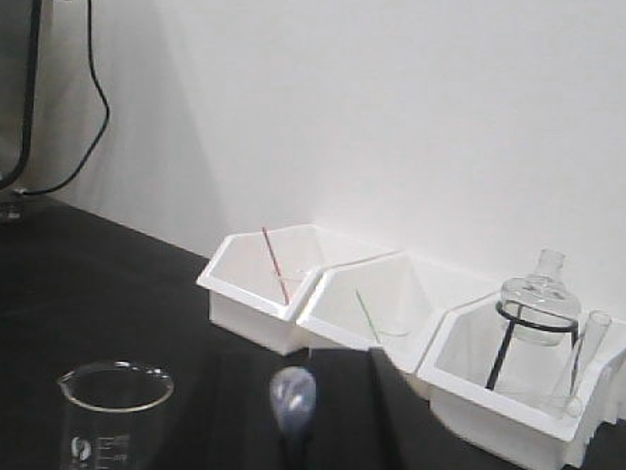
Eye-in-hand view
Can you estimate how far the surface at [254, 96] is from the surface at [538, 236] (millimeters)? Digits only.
490
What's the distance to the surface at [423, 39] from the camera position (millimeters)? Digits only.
925
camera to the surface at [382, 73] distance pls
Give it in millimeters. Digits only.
962
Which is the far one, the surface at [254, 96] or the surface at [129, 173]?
surface at [129, 173]
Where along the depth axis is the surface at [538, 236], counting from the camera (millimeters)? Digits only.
860
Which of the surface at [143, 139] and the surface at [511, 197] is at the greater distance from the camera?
surface at [143, 139]
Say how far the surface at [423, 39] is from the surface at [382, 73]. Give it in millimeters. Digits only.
72
